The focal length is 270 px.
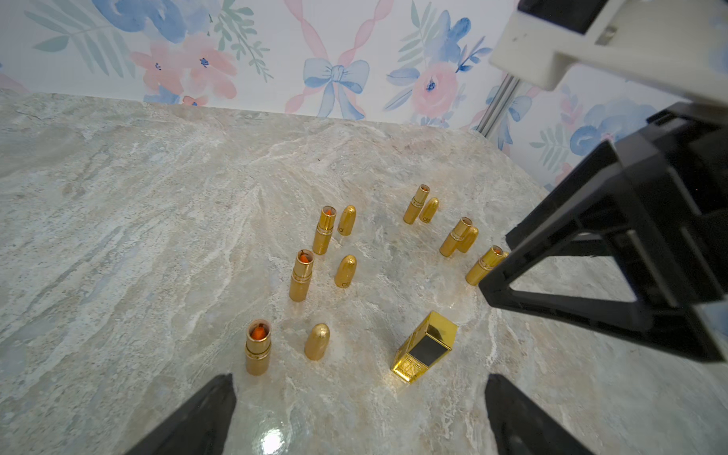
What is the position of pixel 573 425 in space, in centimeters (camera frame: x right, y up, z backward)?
(21.4, -19.0, -27.2)

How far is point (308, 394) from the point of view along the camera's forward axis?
0.221 meters

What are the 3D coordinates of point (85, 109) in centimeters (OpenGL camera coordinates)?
(-39.3, 15.6, -37.3)

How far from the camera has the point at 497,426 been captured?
8.6 cm

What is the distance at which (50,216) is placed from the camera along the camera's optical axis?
25.7 cm

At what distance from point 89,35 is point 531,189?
0.844 metres

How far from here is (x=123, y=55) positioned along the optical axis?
401 millimetres

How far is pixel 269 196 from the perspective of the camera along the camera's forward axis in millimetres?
367

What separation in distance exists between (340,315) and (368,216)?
0.161m

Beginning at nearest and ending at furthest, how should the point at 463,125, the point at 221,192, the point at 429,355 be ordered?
1. the point at 429,355
2. the point at 221,192
3. the point at 463,125

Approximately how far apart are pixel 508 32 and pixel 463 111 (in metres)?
0.723

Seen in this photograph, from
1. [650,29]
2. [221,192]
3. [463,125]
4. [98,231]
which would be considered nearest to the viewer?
[650,29]

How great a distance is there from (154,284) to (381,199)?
0.309 m

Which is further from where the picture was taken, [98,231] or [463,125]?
[463,125]

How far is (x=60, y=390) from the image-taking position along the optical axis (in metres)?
0.177

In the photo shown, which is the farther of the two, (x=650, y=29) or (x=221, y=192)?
(x=221, y=192)

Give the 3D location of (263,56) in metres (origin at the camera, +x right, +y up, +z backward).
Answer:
(-0.181, 0.287, -0.481)

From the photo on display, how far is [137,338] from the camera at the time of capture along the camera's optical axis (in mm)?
211

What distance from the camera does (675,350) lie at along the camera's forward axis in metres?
0.094

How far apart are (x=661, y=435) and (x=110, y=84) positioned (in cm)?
85.2

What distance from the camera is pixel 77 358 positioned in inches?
7.54

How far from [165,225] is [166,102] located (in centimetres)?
29.6

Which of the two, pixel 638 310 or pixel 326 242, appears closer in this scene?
pixel 638 310
